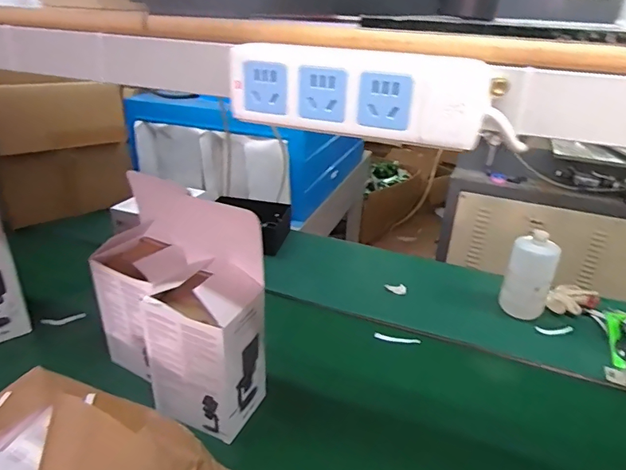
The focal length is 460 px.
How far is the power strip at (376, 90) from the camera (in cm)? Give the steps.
Edges: (229, 85), (490, 106)
Physical size ≈ 17.6 cm
Apparent size = sqrt((490 - 229)^2 + (106 - 85)^2) = 262 px
Distance = focal length * physical size / apparent size = 460 * 17.6 / 262 = 30.9 cm
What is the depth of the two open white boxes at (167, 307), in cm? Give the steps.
Edges: (177, 184), (180, 422)
Physical size ≈ 39.9 cm
Apparent size = sqrt((180 - 177)^2 + (422 - 184)^2) = 238 px
Distance = focal length * physical size / apparent size = 460 * 39.9 / 238 = 77.1 cm
